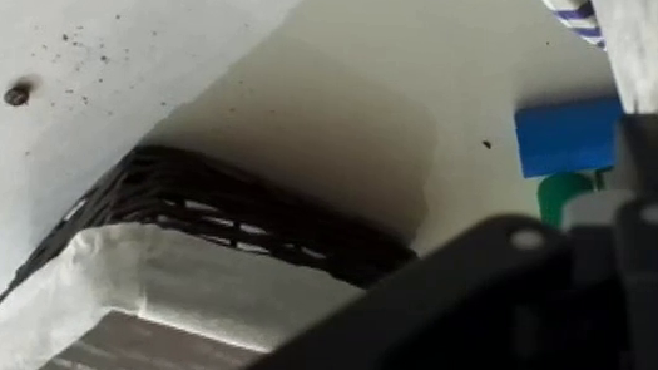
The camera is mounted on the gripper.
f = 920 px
(1) I'd like the distance from the camera to the point at (312,67). Measure in inches. Roughly is fine. Tell me briefly.
Solution: About 15 in.
(2) Tell me how far into the scene the point at (518,190) sits, measured from the camera. Measure in inches. Roughly is fine. Tell me briefly.
Solution: About 17 in from the camera.
(3) Can you tell me which is farther away, the point at (267,277) or the point at (567,4)? Tell me briefly.
Solution: Looks like the point at (267,277).
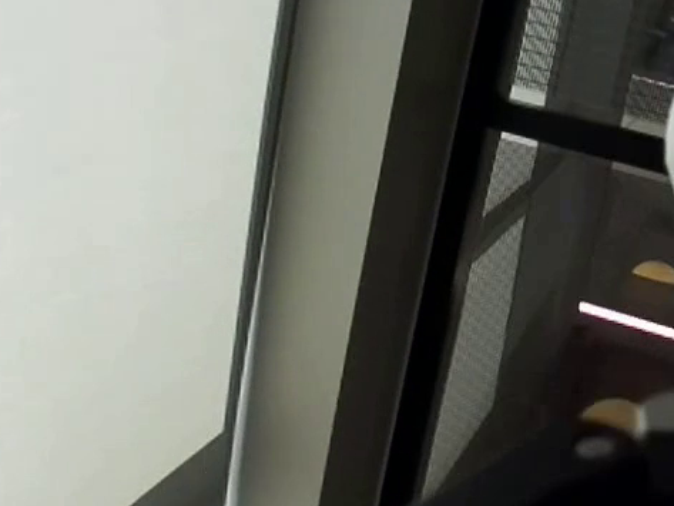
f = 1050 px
(4) I'd like the distance from the camera to the point at (322,133). Measure in inches. Roughly is fine. Tell me briefly.
Solution: About 41 in.
(5) Tell me how far into the scene the point at (455,13) sits, measured from the camera. Measure in inches. Roughly is fine. Tell me briefly.
Solution: About 44 in from the camera.
